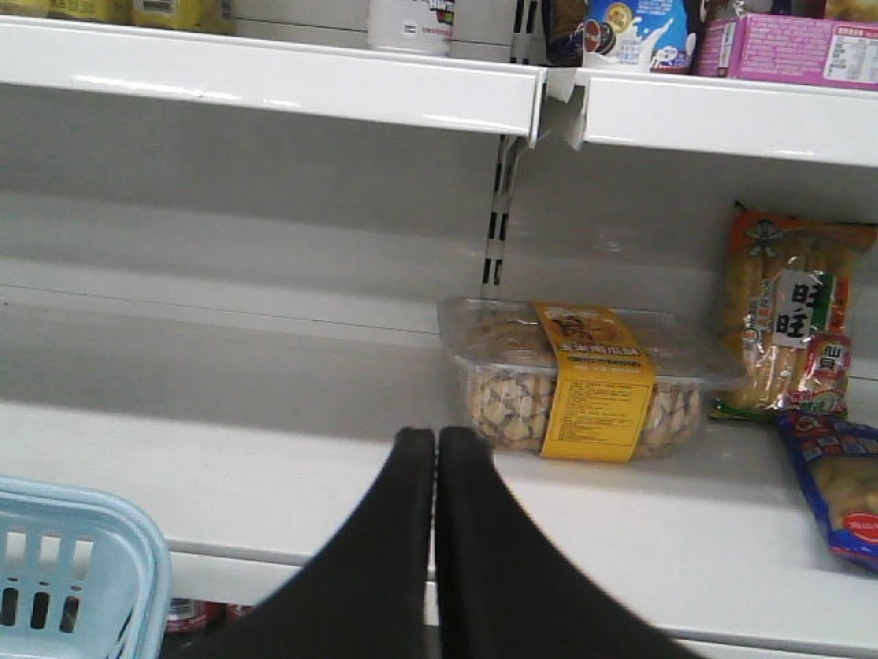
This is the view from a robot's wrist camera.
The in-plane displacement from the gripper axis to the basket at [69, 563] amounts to 20.1cm to the left and 20.0cm down.
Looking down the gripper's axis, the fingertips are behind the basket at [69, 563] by 20.5cm.
